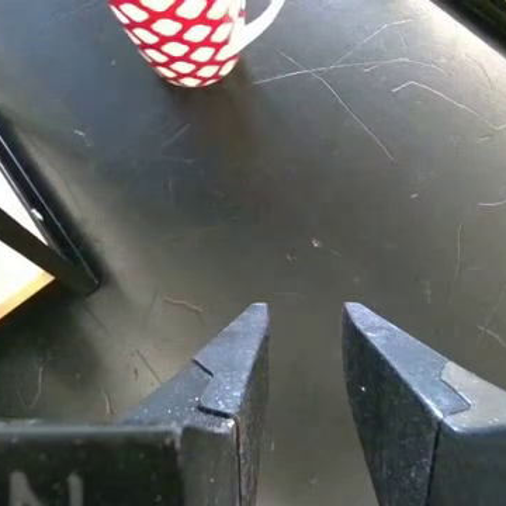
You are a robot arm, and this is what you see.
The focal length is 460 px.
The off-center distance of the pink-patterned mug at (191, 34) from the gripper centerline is 5.4 cm left.
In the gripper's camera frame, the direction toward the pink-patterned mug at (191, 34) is up.
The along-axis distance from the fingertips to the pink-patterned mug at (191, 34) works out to 17.7 cm.
